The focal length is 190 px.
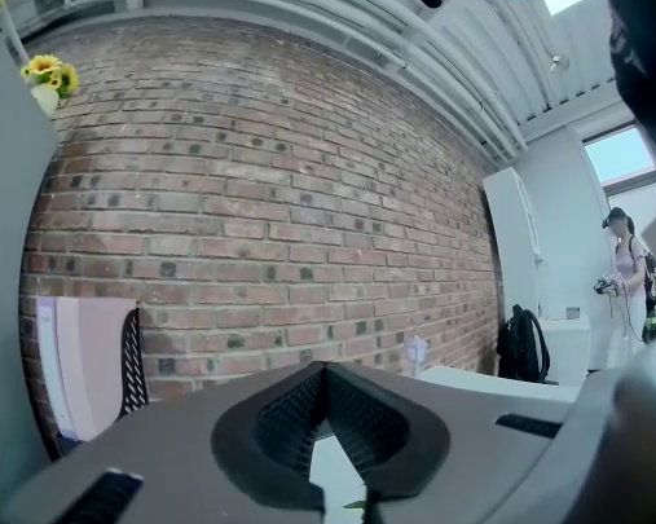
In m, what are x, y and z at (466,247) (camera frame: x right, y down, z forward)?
(0.842, -0.089, 1.040)

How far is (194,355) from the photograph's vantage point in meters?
0.396

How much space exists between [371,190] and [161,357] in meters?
0.861

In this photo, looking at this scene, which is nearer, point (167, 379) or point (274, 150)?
point (167, 379)

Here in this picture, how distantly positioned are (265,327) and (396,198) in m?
0.716

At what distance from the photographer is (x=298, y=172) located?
0.604 meters

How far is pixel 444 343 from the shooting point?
2.659 feet

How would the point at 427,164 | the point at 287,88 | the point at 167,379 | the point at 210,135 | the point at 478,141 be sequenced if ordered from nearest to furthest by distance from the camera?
1. the point at 167,379
2. the point at 210,135
3. the point at 287,88
4. the point at 427,164
5. the point at 478,141

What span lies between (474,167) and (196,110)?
2.031 metres

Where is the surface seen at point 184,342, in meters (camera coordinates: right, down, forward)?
(-0.349, 0.194, 0.391)

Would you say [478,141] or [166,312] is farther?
[478,141]

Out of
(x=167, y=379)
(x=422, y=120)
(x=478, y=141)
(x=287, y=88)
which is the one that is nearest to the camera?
(x=167, y=379)

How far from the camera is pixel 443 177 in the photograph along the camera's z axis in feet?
3.458

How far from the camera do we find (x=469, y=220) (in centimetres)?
112.5

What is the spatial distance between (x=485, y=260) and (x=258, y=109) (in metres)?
1.595

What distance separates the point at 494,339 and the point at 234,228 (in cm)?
174.1

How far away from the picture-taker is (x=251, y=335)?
0.467 metres

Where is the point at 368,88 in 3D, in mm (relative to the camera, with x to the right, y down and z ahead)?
(230, -1006, 900)

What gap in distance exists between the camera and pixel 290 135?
61.3 cm

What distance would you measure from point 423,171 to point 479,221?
68.0 cm

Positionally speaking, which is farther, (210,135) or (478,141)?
(478,141)

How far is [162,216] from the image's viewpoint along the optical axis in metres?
0.408

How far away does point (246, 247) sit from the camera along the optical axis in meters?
0.497
